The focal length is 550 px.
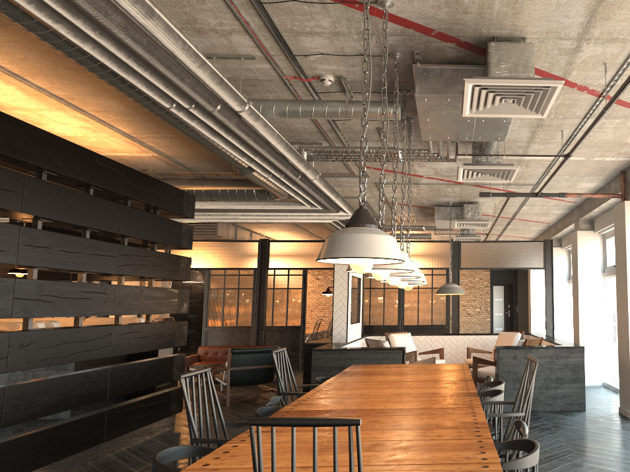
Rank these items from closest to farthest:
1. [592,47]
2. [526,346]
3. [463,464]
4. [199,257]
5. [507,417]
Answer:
1. [463,464]
2. [592,47]
3. [507,417]
4. [526,346]
5. [199,257]

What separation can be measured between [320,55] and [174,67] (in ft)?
3.18

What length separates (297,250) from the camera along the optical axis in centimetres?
1195

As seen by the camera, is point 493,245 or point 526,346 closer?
point 526,346

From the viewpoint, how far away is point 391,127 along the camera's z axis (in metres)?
5.40

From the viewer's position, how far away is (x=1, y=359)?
4.69 metres

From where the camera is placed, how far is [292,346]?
1279 centimetres

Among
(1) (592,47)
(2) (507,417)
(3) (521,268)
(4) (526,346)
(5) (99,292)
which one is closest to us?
(1) (592,47)

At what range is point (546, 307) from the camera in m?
10.5

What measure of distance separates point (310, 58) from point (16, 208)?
243 centimetres

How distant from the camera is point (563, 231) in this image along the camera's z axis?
405 inches

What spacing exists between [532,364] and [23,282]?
12.4ft

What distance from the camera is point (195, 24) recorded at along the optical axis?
3765 mm

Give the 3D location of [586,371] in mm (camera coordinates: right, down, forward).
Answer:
(4482, 2324, 8442)

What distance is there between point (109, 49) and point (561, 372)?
594 cm

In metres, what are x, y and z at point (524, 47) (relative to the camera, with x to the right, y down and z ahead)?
(1.29, -1.21, 3.30)

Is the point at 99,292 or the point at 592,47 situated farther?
the point at 99,292

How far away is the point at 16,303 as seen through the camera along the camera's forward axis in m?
4.82

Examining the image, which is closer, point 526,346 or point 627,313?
point 627,313

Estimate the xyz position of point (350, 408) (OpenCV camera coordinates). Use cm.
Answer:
(21, 99, 322)

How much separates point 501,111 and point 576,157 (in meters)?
2.82

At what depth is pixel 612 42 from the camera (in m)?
3.24

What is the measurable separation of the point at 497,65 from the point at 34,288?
12.7 ft
